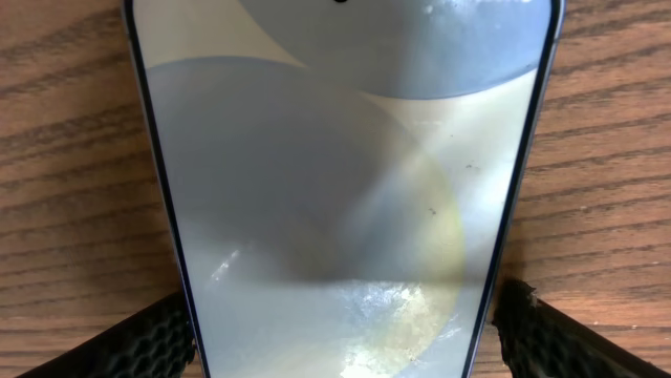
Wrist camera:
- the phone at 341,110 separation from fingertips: 2.3 inches
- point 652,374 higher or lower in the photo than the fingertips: lower
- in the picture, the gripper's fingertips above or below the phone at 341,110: below
